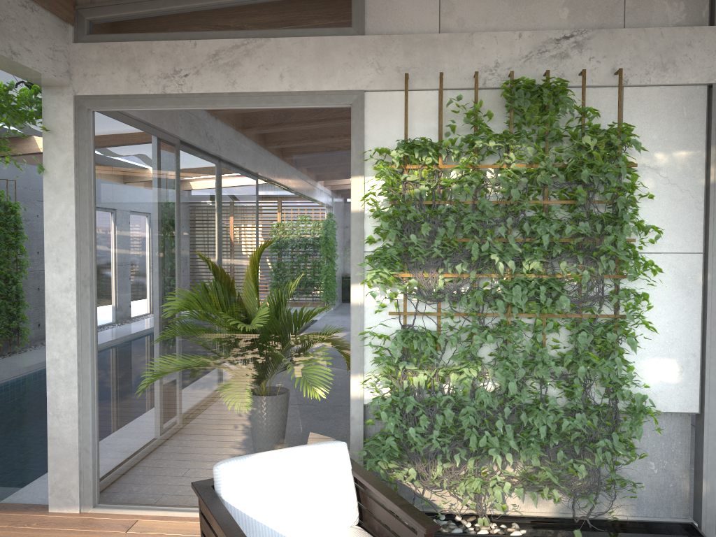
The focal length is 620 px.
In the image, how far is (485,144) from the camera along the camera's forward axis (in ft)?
11.2

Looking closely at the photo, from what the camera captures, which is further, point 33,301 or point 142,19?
point 33,301

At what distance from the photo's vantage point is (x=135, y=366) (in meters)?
3.96

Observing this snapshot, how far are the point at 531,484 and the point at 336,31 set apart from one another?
115 inches

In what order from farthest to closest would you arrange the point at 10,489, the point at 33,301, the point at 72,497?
the point at 33,301 → the point at 10,489 → the point at 72,497

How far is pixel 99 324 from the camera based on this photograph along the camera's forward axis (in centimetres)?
397

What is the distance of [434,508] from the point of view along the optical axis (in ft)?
12.0

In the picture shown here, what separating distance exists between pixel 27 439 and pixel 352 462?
13.4 ft

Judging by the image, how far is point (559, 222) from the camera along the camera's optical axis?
11.5 feet

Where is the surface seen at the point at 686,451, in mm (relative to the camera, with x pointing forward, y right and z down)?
(3723, 1975, 1098)

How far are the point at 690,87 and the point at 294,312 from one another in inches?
105

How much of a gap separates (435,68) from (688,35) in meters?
1.44

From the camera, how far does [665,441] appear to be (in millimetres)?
3732

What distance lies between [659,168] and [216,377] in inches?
116

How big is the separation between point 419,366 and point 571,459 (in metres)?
0.99

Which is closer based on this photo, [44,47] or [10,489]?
[44,47]

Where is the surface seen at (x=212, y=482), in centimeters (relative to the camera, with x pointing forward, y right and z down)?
(282, -66, 97)

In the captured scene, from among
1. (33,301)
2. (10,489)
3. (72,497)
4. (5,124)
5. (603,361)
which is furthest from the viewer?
(33,301)

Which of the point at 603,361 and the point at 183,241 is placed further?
the point at 183,241

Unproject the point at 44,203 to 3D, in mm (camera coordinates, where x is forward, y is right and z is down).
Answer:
(3915, -1980, -408)

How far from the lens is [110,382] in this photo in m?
3.98

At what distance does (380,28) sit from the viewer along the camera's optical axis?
3.72 metres

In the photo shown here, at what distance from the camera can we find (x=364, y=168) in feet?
12.3
